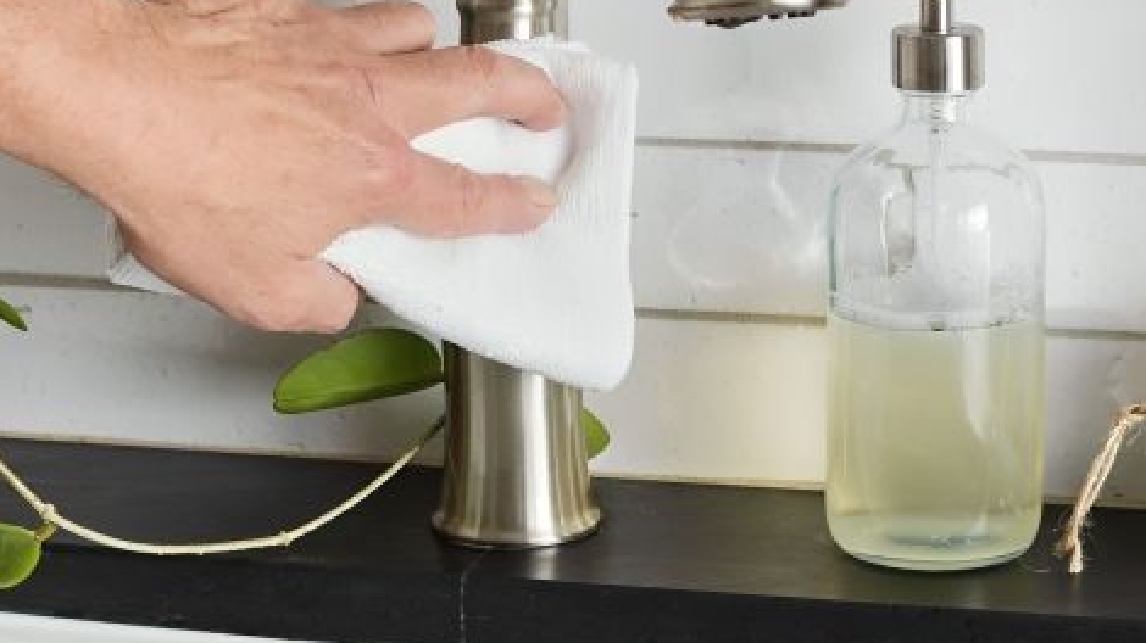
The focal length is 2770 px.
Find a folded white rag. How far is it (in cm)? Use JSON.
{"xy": [515, 274], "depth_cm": 94.4}
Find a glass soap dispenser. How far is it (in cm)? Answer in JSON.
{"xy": [937, 305], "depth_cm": 97.3}
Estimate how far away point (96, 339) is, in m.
1.103
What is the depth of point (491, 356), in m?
0.950
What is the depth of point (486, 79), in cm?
92.2
